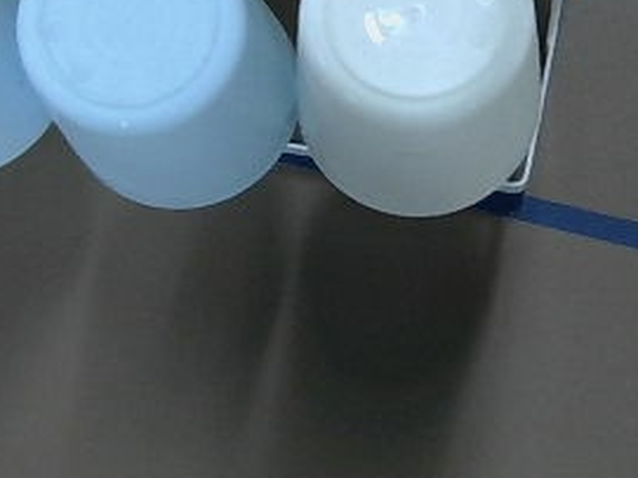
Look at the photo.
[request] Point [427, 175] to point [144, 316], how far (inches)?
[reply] 6.8
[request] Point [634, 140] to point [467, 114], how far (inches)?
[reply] 6.5
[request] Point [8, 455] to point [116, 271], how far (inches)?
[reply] 3.2
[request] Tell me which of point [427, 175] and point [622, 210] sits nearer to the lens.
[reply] point [427, 175]
